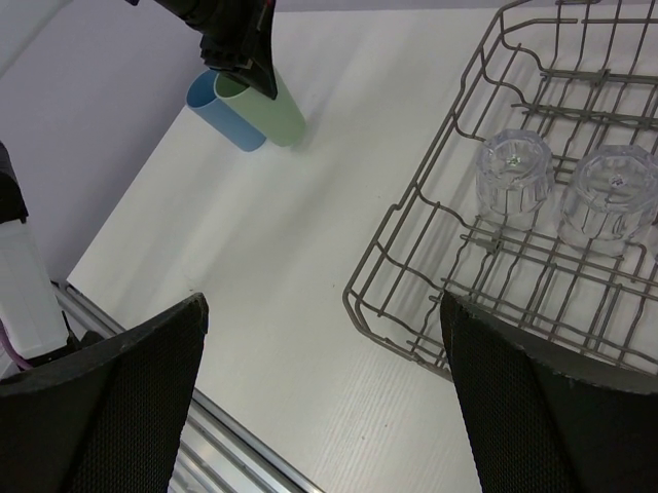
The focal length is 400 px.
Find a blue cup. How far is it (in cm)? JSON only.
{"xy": [202, 100], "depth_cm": 65.2}
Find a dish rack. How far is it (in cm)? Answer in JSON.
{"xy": [565, 71], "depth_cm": 50.4}
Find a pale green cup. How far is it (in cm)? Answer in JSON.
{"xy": [278, 117], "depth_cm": 56.0}
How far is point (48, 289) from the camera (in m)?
0.464
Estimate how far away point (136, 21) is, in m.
0.783
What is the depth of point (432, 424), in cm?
40.8
